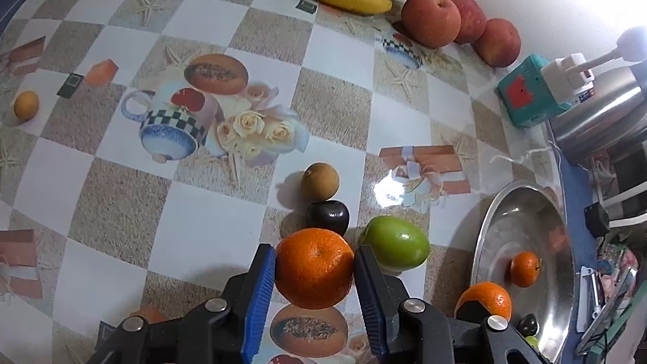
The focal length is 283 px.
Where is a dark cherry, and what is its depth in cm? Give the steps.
Location: (327, 216)
Edge pixels: (306, 210), (349, 221)
Apparent size = √((349 − 306)² + (221 − 210)²) = 44 px
Physical size ≈ 2.8 cm
Distance from the camera = focal length × physical size ÷ apparent size = 283 × 2.8 ÷ 44 = 18.0 cm
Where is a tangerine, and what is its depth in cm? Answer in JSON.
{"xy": [314, 268], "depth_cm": 11.4}
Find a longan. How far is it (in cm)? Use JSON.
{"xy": [319, 180], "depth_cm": 18.2}
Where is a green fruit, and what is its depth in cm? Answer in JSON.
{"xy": [396, 244], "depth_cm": 17.3}
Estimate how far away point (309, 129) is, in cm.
21.8
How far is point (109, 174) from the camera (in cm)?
16.2
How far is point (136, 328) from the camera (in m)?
0.060
